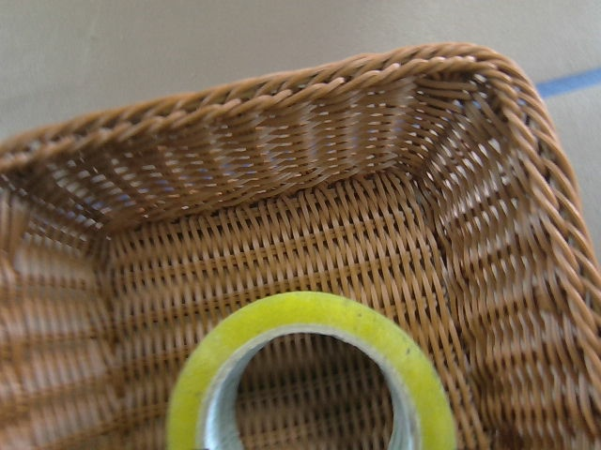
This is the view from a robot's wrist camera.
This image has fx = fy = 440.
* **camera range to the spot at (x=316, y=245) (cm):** 22.7
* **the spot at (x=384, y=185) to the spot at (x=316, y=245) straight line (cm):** 4.8
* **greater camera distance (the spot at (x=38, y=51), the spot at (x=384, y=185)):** spot at (x=38, y=51)
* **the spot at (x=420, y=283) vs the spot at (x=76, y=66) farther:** spot at (x=76, y=66)
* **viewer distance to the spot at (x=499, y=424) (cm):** 19.5
